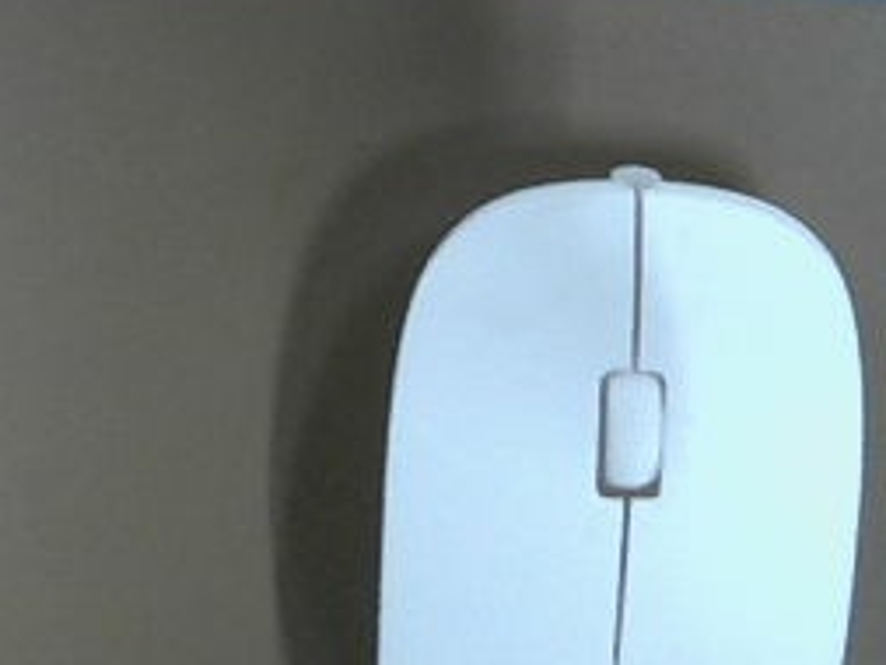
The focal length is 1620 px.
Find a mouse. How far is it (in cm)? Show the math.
Position in the image: (628, 379)
Edges: (382, 529), (857, 552)
Apparent span = √((857 - 382)² + (552 - 529)²) = 476 px
Physical span ≈ 5.6 cm
Depth = focal length · physical span / apparent span = 1620 · 5.6 / 476 = 19.1 cm
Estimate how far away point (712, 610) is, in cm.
19.1
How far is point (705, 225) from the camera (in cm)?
18.2
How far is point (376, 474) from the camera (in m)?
0.21
